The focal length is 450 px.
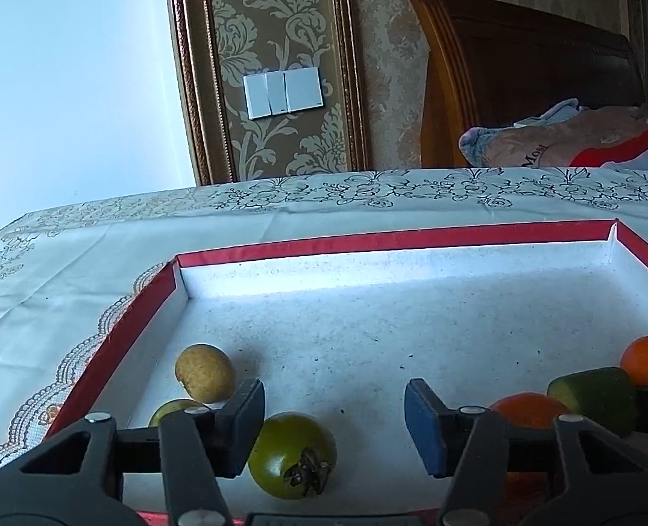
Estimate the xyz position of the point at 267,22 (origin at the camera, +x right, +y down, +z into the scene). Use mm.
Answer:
(-117, -490, 822)

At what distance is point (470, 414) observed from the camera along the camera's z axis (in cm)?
10.0

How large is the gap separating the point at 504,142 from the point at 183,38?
0.76 m

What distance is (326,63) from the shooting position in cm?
92.9

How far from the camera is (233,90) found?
0.83m

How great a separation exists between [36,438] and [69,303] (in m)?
0.16

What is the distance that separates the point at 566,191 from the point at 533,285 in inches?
9.61

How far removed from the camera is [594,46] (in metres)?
1.59

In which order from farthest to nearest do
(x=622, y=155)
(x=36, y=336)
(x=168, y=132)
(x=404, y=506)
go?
(x=622, y=155) → (x=168, y=132) → (x=36, y=336) → (x=404, y=506)

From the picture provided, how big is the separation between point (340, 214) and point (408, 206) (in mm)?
67

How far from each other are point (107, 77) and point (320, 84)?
1.483 ft

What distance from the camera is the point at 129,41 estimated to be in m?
0.72

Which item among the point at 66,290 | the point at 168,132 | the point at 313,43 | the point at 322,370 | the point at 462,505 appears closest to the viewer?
the point at 462,505

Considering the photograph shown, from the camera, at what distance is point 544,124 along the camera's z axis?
1.22m

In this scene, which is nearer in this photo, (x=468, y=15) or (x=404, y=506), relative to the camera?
(x=404, y=506)

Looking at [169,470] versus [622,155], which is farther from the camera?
[622,155]

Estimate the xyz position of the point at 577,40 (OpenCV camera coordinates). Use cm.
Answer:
(103.9, -93.8, 149.0)

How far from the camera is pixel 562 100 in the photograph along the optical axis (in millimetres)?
1396

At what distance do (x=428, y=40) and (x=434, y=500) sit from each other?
45.31 inches

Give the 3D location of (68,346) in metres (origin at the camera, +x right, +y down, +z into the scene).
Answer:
(-0.178, 0.056, 0.274)

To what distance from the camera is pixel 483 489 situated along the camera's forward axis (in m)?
0.07

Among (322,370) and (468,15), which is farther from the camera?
(468,15)

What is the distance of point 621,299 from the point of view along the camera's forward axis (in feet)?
0.81
